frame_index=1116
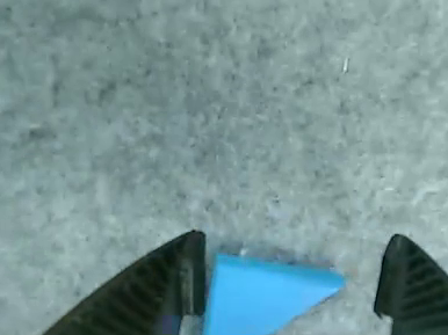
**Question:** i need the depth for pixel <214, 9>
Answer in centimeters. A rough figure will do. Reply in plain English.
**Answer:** From the look of it, pixel <214, 9> is 13 centimeters from the camera.

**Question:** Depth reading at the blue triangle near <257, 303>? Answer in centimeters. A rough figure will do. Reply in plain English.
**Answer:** Relative to the camera, the blue triangle near <257, 303> sits at a depth of 14 centimeters.

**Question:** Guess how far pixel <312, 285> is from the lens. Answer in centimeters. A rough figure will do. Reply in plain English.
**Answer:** The z-distance from the camera to pixel <312, 285> is 14 centimeters.

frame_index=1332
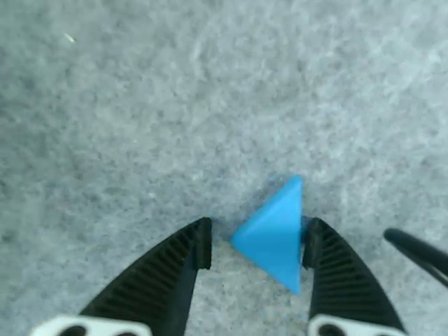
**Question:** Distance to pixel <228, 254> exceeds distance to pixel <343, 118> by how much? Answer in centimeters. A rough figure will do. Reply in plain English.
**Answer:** The depth offset of pixel <228, 254> relative to pixel <343, 118> is 2 centimeters.

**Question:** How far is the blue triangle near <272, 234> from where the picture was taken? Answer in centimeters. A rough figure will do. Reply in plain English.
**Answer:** The camera's distance to the blue triangle near <272, 234> comes out to 11 centimeters.

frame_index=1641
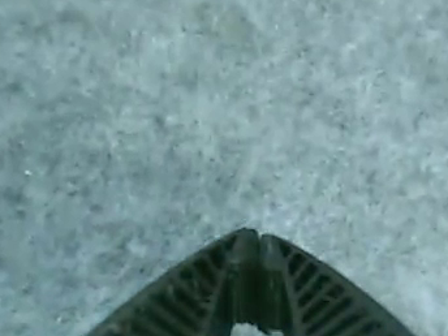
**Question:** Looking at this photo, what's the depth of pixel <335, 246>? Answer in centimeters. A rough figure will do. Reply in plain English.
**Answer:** The picture puts pixel <335, 246> at a depth of 13 centimeters.

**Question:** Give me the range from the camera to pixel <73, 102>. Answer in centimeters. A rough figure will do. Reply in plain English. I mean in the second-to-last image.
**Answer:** From the lens, pixel <73, 102> is about 10 centimeters away.

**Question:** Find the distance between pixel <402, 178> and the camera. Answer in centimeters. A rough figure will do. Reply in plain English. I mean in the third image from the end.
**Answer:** Looking through the camera, pixel <402, 178> is about 14 centimeters away.

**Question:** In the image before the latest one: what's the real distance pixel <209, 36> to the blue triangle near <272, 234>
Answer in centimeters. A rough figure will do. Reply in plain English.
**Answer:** The distance separating pixel <209, 36> and the blue triangle near <272, 234> is roughly 7 centimeters.

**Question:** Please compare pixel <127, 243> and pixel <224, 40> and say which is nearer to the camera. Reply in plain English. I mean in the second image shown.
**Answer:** Comparing pixel <127, 243> with pixel <224, 40>, the nearer to the camera is pixel <224, 40>.

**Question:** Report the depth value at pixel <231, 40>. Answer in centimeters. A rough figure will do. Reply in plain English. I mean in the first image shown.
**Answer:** The depth of pixel <231, 40> is 13 centimeters.

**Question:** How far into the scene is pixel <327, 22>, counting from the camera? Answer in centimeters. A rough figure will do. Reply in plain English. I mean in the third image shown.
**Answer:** From where the picture was taken, pixel <327, 22> is about 14 centimeters away.

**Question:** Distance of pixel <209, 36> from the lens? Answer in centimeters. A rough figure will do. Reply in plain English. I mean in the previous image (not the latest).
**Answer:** Measured from the camera, pixel <209, 36> is 9 centimeters away.

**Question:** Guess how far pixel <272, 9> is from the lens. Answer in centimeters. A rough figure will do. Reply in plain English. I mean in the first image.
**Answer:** The z-distance from the camera to pixel <272, 9> is 13 centimeters.

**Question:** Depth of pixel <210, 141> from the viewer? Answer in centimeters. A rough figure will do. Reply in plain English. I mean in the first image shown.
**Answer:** The estimated depth of pixel <210, 141> from the camera is 14 centimeters.

